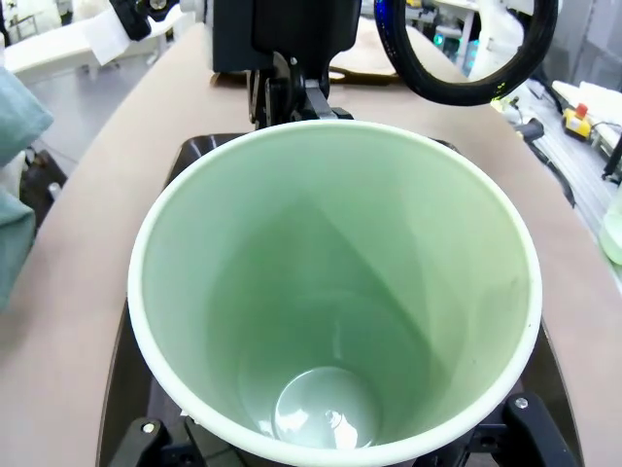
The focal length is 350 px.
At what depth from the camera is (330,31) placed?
16.0 centimetres

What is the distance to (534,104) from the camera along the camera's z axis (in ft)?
2.976

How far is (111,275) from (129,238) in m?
0.041

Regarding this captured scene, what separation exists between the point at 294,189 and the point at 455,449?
0.316 feet

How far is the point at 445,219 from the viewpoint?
4.27 inches

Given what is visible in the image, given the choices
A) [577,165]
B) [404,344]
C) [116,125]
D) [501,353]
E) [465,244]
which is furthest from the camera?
[577,165]

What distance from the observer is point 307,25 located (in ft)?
0.514

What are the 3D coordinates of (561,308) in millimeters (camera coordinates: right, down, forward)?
(220, 61, 251)

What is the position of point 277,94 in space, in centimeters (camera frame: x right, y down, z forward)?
(-1.9, -8.1, 18.7)

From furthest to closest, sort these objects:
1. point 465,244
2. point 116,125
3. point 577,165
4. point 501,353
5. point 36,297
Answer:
1. point 577,165
2. point 116,125
3. point 36,297
4. point 465,244
5. point 501,353

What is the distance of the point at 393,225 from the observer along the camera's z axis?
0.124 meters

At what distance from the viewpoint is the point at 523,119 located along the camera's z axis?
2.489ft

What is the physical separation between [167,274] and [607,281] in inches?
15.50

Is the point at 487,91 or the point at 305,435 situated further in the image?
the point at 487,91

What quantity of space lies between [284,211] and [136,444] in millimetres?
91

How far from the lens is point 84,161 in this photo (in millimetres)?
358

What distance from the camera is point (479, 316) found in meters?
0.097

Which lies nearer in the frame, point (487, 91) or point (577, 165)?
point (487, 91)

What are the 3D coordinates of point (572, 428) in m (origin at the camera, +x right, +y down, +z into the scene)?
(0.166, 0.120, 0.156)

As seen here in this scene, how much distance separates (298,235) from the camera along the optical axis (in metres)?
0.135

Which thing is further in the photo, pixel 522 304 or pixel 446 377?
pixel 446 377

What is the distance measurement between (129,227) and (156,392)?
0.520ft

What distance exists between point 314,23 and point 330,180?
9.5 cm
